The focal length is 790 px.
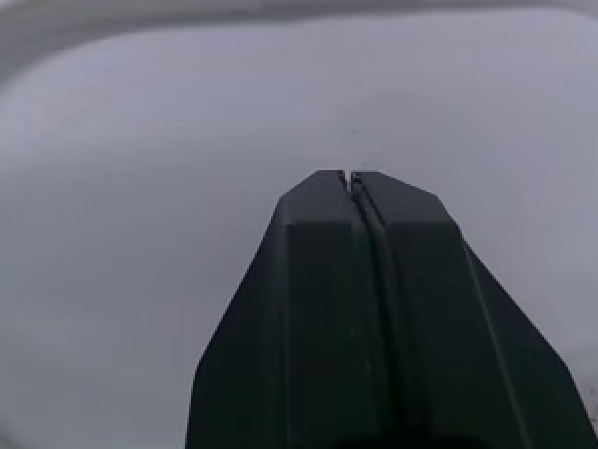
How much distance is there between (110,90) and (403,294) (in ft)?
0.169

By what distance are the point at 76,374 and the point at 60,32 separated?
1.67 inches

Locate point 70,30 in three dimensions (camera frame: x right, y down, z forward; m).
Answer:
(-0.030, -0.025, 0.099)

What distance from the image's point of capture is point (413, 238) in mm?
75

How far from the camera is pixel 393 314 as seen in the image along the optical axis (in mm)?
69

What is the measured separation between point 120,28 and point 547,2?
80mm

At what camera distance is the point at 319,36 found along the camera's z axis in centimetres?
11.7

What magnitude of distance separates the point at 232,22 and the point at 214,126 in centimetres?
1.7

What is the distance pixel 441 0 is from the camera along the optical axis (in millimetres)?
126

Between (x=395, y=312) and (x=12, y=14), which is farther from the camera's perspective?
(x=12, y=14)

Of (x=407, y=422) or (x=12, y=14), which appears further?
(x=12, y=14)

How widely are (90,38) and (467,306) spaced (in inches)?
2.40

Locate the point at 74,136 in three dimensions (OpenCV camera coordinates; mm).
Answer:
(-28, -11, 99)

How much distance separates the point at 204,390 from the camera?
67 millimetres

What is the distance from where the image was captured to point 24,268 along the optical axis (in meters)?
0.098

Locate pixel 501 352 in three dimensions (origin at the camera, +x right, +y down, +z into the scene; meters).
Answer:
(0.017, 0.010, 0.067)

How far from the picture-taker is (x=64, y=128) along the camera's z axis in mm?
98

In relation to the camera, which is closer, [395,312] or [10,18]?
[395,312]

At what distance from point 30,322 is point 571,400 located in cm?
6.2

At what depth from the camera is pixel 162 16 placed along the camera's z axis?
0.354 ft

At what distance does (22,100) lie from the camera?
9.5 centimetres
